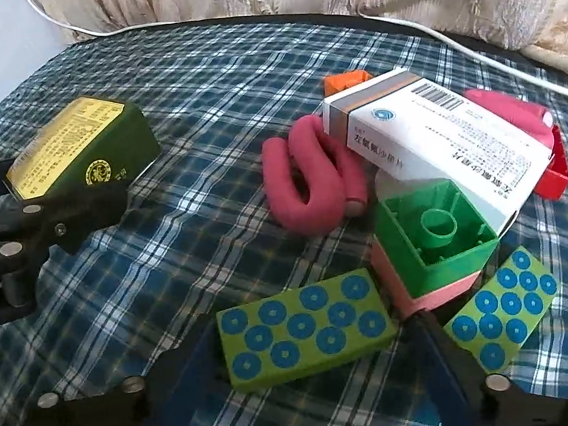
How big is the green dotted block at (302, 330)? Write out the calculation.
Actual size ≈ 5.9 cm
Endpoints: (224, 356), (383, 305)
Size in the image = √((383 − 224)² + (356 − 305)²) = 167 px
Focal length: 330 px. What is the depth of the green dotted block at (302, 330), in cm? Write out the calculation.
Depth = focal length × actual size / size in the image = 330 × 5.9 / 167 = 11.7 cm
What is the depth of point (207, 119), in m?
0.22
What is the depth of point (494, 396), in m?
0.07
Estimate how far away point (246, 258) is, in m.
0.14
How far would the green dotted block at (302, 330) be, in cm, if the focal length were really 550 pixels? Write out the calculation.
Depth = focal length × actual size / size in the image = 550 × 5.9 / 167 = 19.4 cm
